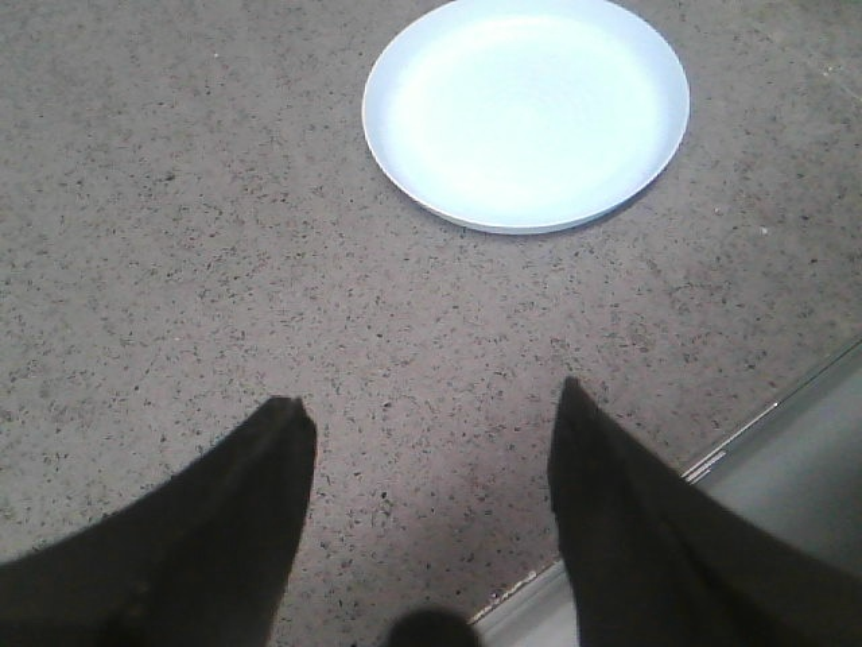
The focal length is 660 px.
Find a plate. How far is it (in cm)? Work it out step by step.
Position in the image: (519, 115)
Edges: (362, 117), (687, 117)
Span in pixels = 687 - 362 = 325 px
True span ≈ 18.1 cm
Depth = focal length · true span / span in pixels = 660 · 18.1 / 325 = 36.8 cm
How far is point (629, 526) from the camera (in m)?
0.087
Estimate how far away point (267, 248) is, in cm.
36.4
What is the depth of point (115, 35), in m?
0.469
